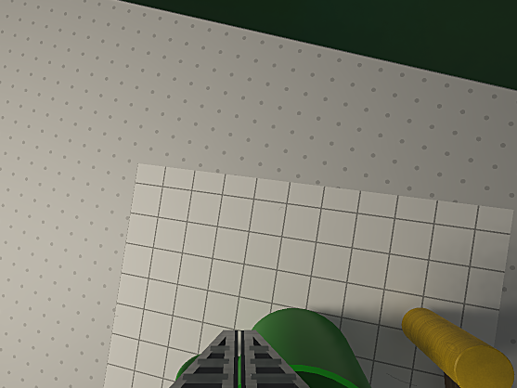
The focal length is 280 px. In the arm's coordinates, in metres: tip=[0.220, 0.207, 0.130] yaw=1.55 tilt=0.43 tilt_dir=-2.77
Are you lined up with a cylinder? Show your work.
Cylinder: at (459, 354)
Where the gripper would land: (267, 275)
Gap right in the image ≈ 0.109 m
Gap up in the image ≈ -0.027 m
Image right, in the arm's axes = (cos(yaw), sin(yaw)) = (cos(1.55), sin(1.55)) = (0.021, 1.000)
Image up, in the arm's axes = (-sin(yaw), cos(yaw)) = (-1.000, 0.021)
Move = gap right · image right + gap up · image up = 0.109 · (0.021, 1.000) + (-0.027) · (-1.000, 0.021) = (0.029, 0.108) m
New position = tip + move = (0.220, 0.207) + (0.029, 0.108) = (0.249, 0.315) m
Length of the move = √(0.029² + 0.108²) = 0.112 m
Lined up (within 0.02 m)? 0.112 ≥ 0.02, so no
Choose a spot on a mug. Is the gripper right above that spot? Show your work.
Mug: at (324, 357)
Where the gripper would land: (267, 275)
Gap right in the image ≈ 0.038 m
Gap up in the image ≈ -0.028 m
Image right, in the arm's axes = (cos(yaw), sin(yaw)) = (cos(1.55), sin(1.55)) = (0.021, 1.000)
Image up, in the arm's axes = (-sin(yaw), cos(yaw)) = (-1.000, 0.021)
Move = gap right · image right + gap up · image up = 0.038 · (0.021, 1.000) + (-0.028) · (-1.000, 0.021) = (0.029, 0.037) m
New position = tip + move = (0.220, 0.207) + (0.029, 0.037) = (0.249, 0.244) m
Length of the move = √(0.029² + 0.037²) = 0.047 m
Lined up (within 0.02 m)? 0.047 ≥ 0.02, so no
